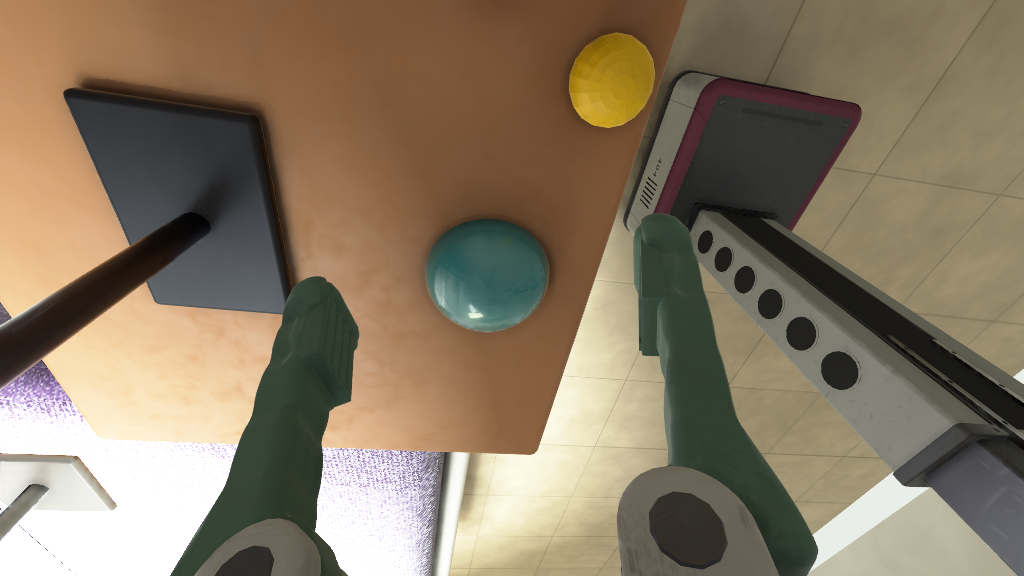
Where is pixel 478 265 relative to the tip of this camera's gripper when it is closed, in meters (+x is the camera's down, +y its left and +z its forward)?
(-0.016, 0.019, 0.182)

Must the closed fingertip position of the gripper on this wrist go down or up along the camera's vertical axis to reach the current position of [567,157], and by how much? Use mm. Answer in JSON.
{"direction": "up", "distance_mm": 103}

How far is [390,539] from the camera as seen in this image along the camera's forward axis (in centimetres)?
99.5

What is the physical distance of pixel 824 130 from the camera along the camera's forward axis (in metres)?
0.844

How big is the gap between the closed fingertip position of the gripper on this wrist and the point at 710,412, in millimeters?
85

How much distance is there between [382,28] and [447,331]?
0.874 feet

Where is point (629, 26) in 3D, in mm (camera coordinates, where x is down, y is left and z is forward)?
(-180, -81, 261)

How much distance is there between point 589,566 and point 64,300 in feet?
10.831

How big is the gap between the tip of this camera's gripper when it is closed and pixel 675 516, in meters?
0.096

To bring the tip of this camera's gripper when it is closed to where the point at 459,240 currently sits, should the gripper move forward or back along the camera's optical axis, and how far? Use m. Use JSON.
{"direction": "forward", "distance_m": 0.189}

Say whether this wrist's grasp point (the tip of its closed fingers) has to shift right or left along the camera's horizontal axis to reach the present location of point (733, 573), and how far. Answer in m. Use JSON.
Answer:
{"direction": "right", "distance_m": 0.035}

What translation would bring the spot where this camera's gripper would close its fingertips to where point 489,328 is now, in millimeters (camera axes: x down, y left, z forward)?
(41, 12, 220)

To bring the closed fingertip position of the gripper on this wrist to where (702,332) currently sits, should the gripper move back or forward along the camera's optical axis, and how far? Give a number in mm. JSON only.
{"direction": "back", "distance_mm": 52}

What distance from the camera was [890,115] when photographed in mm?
1072

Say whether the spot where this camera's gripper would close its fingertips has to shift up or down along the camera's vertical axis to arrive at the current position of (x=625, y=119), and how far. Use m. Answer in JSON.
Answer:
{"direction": "up", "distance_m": 0.109}

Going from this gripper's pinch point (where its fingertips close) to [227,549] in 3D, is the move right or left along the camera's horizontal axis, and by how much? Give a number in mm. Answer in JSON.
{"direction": "left", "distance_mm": 36}

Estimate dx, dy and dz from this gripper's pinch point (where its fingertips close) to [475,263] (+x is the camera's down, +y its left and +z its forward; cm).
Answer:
(-1.8, 2.2, 18.2)

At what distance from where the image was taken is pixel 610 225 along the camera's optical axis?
1.141 ft

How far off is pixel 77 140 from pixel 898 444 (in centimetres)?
87.4

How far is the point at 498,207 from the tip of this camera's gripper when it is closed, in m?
0.205
